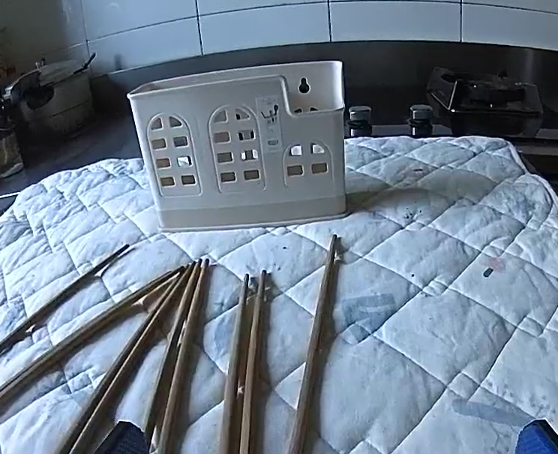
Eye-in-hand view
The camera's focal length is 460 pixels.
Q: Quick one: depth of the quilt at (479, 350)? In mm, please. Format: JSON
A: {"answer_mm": 267}
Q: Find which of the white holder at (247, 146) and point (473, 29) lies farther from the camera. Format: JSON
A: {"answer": "point (473, 29)"}
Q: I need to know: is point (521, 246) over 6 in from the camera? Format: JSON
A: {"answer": true}
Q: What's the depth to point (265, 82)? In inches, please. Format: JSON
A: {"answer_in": 15.3}
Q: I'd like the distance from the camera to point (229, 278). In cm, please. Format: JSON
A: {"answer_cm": 37.6}
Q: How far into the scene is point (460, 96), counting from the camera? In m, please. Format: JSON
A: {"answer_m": 0.846}
